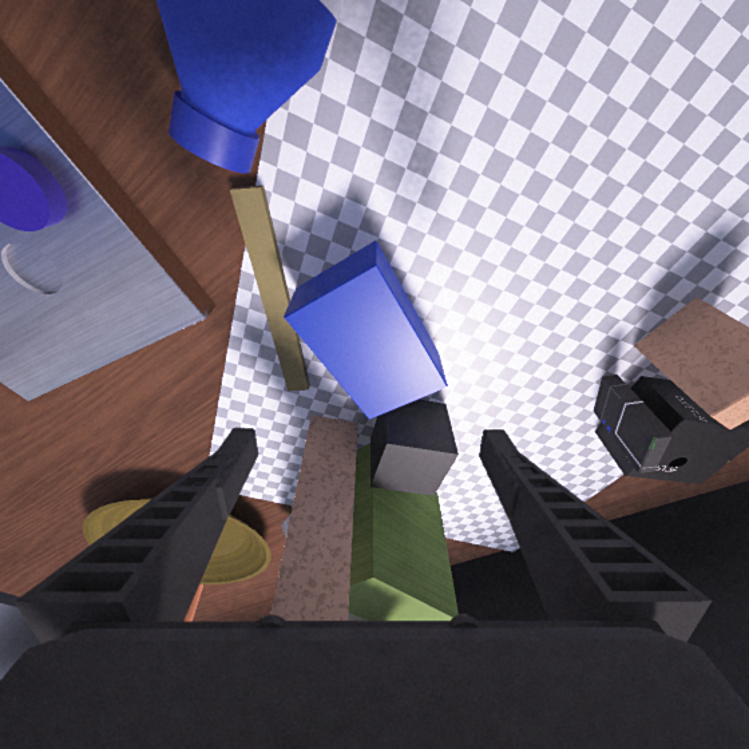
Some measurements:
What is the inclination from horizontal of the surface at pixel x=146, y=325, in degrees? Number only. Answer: 0
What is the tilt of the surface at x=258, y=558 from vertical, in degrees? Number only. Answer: 57
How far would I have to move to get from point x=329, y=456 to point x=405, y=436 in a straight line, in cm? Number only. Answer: 5.7
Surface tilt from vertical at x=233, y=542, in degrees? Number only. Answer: 89
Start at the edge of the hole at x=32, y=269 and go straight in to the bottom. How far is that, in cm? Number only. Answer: 0.3
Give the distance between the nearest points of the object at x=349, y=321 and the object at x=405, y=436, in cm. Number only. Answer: 1.4
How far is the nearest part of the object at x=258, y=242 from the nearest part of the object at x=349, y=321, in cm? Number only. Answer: 0.5
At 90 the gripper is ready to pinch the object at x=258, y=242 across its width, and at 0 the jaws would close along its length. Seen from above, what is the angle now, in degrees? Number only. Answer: 86
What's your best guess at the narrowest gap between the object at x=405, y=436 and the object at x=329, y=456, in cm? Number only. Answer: 1.4
